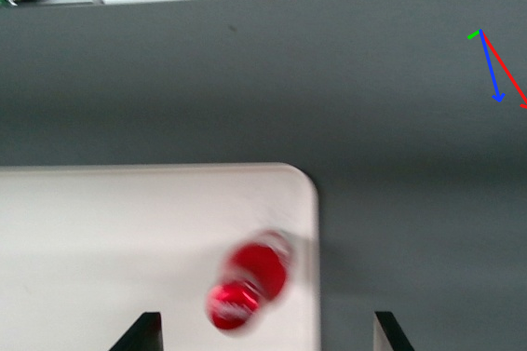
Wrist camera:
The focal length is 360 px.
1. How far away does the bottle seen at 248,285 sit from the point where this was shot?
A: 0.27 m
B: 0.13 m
A
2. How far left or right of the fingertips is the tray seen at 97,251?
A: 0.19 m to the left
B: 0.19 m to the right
A
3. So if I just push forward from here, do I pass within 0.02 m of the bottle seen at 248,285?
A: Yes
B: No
B
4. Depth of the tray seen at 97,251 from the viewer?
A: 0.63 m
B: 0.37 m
B
